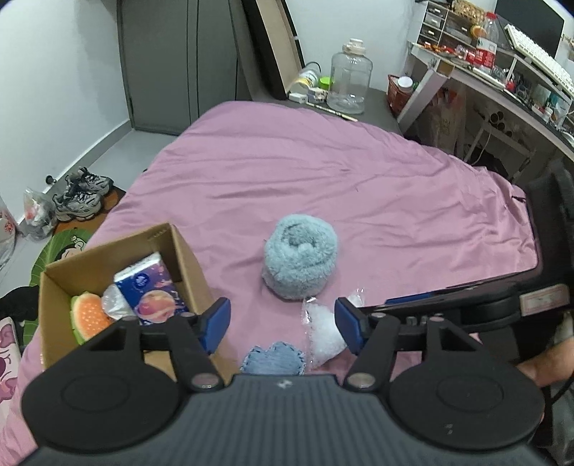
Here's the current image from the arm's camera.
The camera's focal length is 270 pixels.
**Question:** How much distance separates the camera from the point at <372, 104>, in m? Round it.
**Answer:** 0.79 metres

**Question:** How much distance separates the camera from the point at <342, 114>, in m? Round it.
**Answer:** 0.65 metres

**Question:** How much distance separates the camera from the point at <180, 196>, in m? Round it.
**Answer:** 0.38 metres

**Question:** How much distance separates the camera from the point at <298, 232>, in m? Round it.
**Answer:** 0.29 metres

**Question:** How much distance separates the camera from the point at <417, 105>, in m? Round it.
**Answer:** 0.63 metres

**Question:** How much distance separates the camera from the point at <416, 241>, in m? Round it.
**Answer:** 0.37 metres

